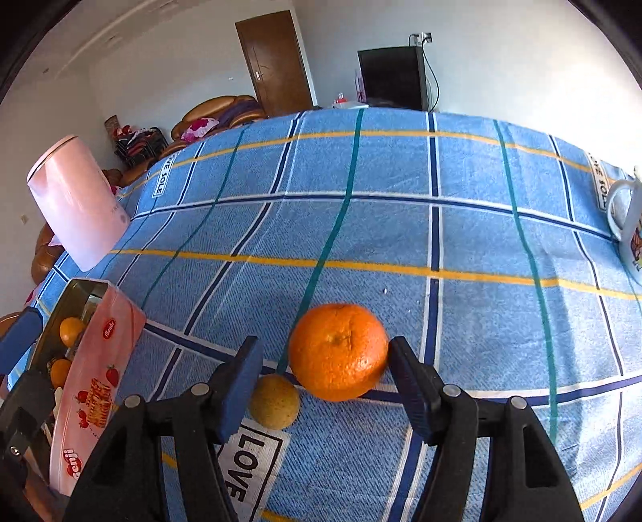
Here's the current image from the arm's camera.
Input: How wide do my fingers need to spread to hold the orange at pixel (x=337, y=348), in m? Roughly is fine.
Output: roughly 0.04 metres
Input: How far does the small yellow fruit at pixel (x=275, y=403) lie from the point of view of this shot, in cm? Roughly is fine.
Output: Roughly 10 centimetres.
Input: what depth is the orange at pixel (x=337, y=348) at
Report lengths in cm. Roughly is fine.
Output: That's 10 centimetres.
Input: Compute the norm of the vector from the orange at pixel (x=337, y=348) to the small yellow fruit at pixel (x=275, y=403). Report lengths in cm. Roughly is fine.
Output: Around 4 centimetres, point to point.
